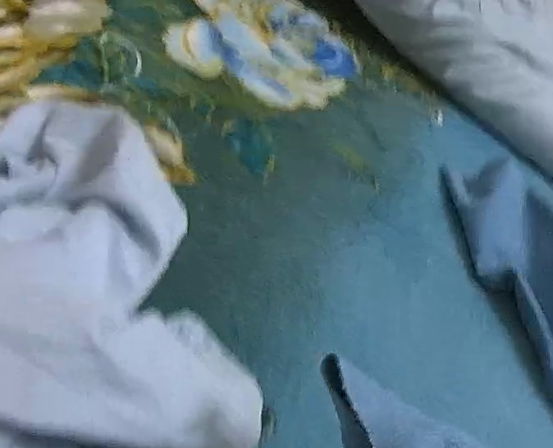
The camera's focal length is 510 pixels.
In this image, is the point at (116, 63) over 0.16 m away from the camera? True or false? true
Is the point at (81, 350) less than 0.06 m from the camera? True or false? false
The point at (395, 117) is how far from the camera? 0.430 m or so.
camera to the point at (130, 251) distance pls Estimated at 0.177 m.
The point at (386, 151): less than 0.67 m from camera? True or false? true
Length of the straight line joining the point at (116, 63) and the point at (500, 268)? Straight line: 0.314 m.
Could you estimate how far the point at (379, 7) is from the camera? Looks like 0.479 m.
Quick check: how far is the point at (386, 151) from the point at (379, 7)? It comes to 0.190 m.
